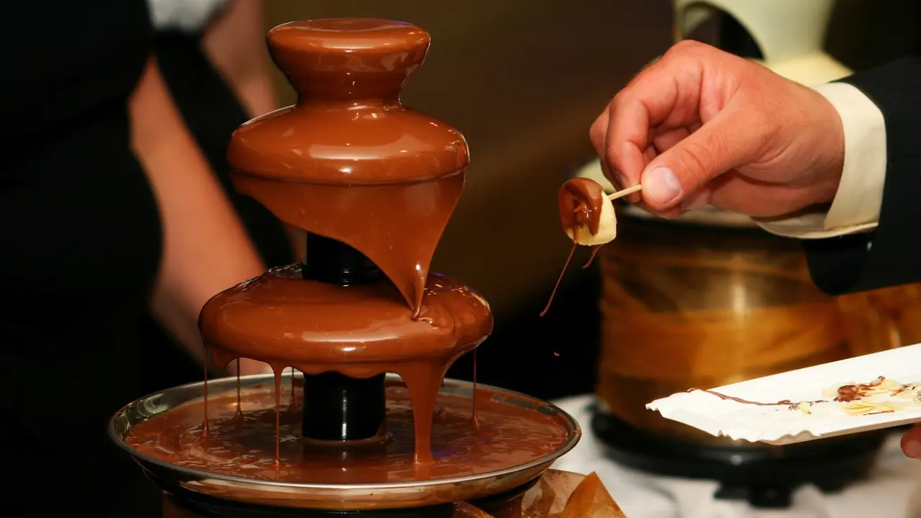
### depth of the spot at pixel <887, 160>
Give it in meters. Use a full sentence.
The distance between the lens and the spot at pixel <887, 160> is 1.185 m.

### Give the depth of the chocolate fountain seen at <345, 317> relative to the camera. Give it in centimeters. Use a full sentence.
In this image, the depth of the chocolate fountain seen at <345, 317> is roughly 83.3 cm.

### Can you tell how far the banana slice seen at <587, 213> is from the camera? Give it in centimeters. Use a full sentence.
From where the picture was taken, the banana slice seen at <587, 213> is about 90.6 cm away.

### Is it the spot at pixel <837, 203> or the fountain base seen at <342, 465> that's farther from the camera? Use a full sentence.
Comparing the fountain base seen at <342, 465> and the spot at pixel <837, 203>, the more distant object is the spot at pixel <837, 203>.

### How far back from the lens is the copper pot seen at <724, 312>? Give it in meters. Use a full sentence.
Measured from the camera, the copper pot seen at <724, 312> is 1.290 m away.

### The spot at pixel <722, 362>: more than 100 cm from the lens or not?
yes

